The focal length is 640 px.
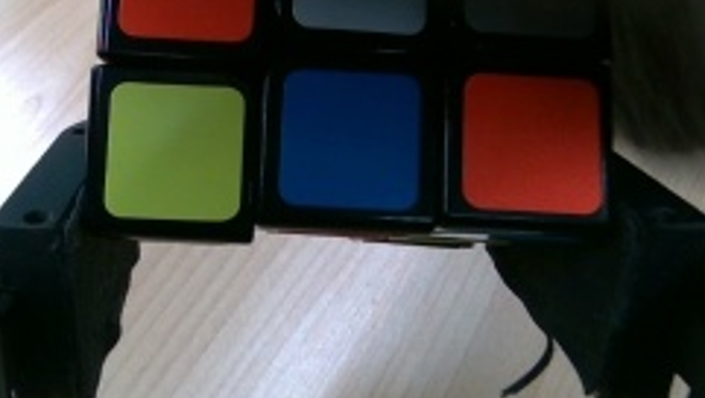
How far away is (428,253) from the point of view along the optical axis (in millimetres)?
208

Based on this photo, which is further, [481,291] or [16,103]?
[16,103]

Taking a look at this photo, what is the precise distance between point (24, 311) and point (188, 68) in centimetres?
3.5

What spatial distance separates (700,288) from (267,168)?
0.053m

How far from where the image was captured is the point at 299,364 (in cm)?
19.0

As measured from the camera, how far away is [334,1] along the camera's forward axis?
0.075 metres

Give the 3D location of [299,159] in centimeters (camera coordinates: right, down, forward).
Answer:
(-0.6, -0.5, 7.6)

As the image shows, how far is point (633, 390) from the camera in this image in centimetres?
8.7

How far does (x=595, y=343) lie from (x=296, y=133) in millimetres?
47

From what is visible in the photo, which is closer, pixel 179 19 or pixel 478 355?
pixel 179 19

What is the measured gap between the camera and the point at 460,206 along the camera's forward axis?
0.258 feet

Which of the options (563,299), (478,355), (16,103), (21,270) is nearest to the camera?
(21,270)

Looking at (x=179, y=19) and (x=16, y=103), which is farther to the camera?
(x=16, y=103)

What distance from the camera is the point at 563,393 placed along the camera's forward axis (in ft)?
0.590

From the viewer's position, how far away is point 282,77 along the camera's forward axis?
0.248ft

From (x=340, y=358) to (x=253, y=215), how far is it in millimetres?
122

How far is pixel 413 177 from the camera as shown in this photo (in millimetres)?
78

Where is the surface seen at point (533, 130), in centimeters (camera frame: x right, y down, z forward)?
(2.1, -0.8, 8.0)

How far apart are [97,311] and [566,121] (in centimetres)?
6.4

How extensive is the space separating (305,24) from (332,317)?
0.442 feet

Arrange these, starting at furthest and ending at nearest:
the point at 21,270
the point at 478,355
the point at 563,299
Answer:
the point at 478,355 → the point at 563,299 → the point at 21,270

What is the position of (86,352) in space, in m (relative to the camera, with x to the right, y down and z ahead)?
(-0.033, 0.019, 0.077)

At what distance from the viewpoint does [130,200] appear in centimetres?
7.3
